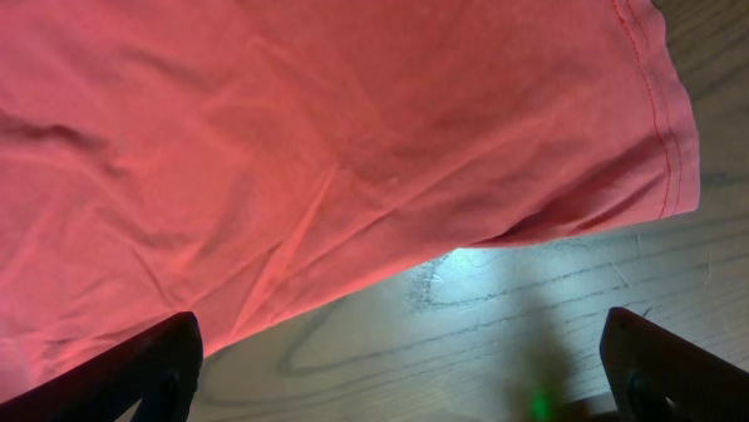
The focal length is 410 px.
You point straight at the hem located at <669, 133> after moving fifteen centimetres to the right and one centimetre up.
Projected onto the approach axis, the distance from the fingertips to the hem located at <669, 133> comes to fourteen centimetres.
